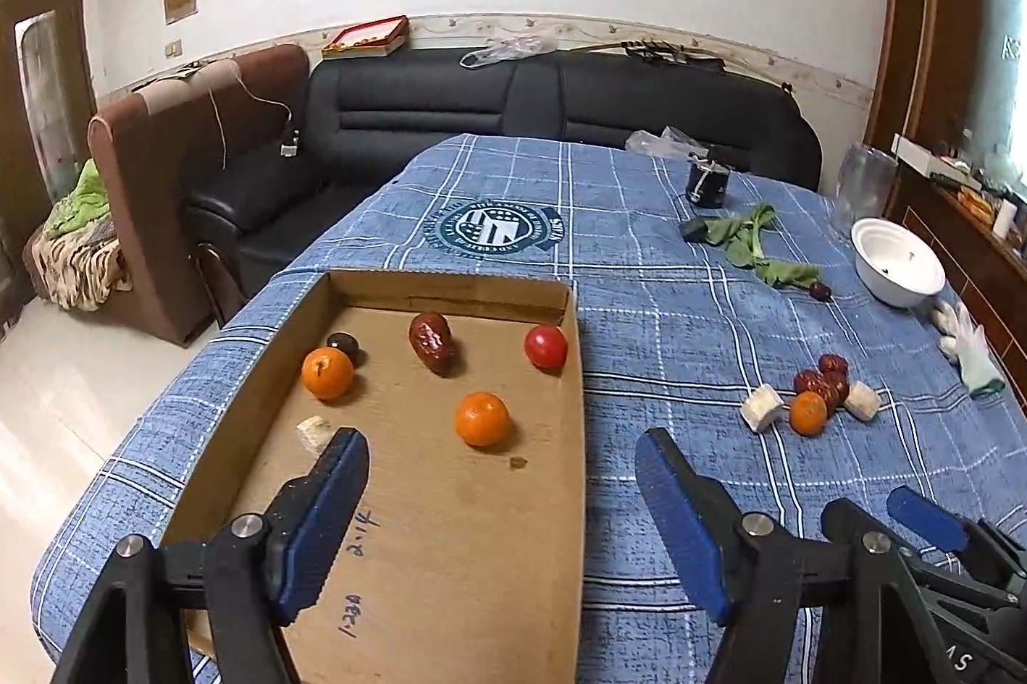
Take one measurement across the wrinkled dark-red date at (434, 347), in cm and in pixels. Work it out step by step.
Physical size ≈ 4.7 cm
Edge pixels: (420, 314), (447, 375)
Size in pixels = √((447 − 420)² + (375 − 314)²) = 67 px
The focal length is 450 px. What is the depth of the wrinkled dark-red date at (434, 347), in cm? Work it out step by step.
Depth = focal length × physical size / size in pixels = 450 × 4.7 / 67 = 31.6 cm
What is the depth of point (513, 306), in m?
0.349
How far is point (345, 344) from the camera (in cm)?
30.6
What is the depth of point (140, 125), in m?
0.910
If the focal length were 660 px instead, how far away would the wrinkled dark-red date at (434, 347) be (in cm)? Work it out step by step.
Depth = focal length × physical size / size in pixels = 660 × 4.7 / 67 = 46.3 cm
